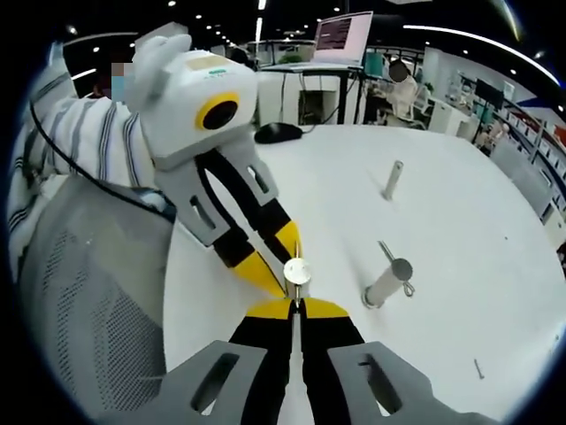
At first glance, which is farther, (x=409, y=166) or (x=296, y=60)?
(x=296, y=60)

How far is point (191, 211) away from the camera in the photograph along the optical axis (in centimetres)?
11.1

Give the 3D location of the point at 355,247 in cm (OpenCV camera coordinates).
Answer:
(7.2, 3.6, 20.6)

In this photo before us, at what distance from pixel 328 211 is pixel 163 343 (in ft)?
0.869

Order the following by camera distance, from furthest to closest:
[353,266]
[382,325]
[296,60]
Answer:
[296,60] → [353,266] → [382,325]

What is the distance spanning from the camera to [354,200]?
0.261 meters

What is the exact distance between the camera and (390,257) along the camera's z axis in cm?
12.8

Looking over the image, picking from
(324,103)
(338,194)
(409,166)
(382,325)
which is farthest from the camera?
(324,103)

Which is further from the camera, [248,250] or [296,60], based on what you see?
[296,60]

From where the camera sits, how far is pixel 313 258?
7.77 inches

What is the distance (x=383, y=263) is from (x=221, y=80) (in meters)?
0.219

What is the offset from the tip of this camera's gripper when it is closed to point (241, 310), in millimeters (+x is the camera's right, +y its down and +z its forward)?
(-52, 28, 32)

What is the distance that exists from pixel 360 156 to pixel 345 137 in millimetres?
94

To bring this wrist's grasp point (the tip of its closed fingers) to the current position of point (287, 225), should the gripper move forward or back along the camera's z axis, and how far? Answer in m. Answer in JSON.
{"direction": "forward", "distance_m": 0.021}

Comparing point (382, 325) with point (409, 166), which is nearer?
point (382, 325)

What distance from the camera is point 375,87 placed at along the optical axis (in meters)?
1.703

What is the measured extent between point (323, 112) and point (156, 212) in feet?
7.278

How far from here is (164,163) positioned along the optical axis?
0.093 m

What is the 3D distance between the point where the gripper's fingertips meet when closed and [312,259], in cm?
7.5

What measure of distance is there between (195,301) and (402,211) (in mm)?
295

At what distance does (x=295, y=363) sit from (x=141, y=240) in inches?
8.69

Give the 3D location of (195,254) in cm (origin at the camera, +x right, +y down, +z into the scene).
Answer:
(-11.7, 4.6, 19.9)

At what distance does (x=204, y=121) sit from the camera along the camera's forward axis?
0.083 metres

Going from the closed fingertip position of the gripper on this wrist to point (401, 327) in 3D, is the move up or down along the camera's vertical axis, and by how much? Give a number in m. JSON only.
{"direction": "down", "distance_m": 0.048}

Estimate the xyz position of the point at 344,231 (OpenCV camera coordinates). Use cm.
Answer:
(6.3, 1.9, 22.2)

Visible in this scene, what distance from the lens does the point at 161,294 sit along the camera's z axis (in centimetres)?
16.7

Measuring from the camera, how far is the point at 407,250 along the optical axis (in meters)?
0.199
